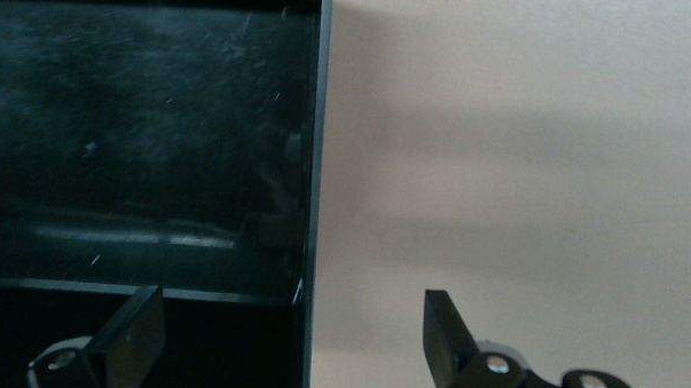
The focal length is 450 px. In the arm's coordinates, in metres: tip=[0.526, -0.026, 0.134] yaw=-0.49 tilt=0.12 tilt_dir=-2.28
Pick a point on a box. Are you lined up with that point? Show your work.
Box: pixel (142, 79)
Going straight down, the gripper lands at: (302, 268)
Error right in the image ~ -0.107 m
Error up in the image ~ 0.069 m
Image right, in the arm's axes = (cos(yaw), sin(yaw)) = (cos(-0.49), sin(-0.49)) = (0.882, -0.471)
Image up, in the arm's axes = (-sin(yaw), cos(yaw)) = (0.471, 0.882)
Move = error right * image right + error up * image up = -0.107 * (0.882, -0.471) + 0.069 * (0.471, 0.882) = (-0.062, 0.111) m
Goal = tip + move = (0.526, -0.026) + (-0.062, 0.111) = (0.464, 0.085) m
Distance to move = sqrt((-0.062)**2 + 0.111**2) = 0.127 m
Lined up (within 0.02 m)? 0.127 >= 0.02, so no
